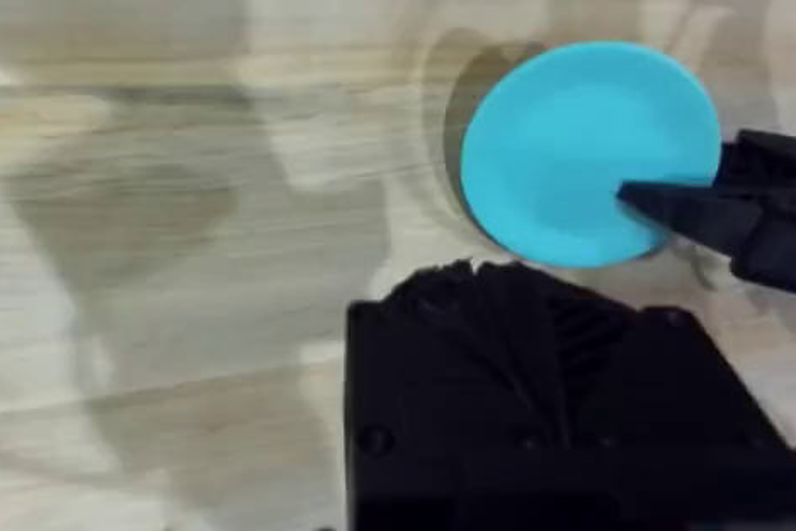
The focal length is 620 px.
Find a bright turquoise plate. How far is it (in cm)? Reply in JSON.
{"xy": [596, 119], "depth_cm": 29.6}
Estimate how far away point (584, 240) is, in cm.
32.5
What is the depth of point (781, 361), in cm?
44.9
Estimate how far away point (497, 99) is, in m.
0.293
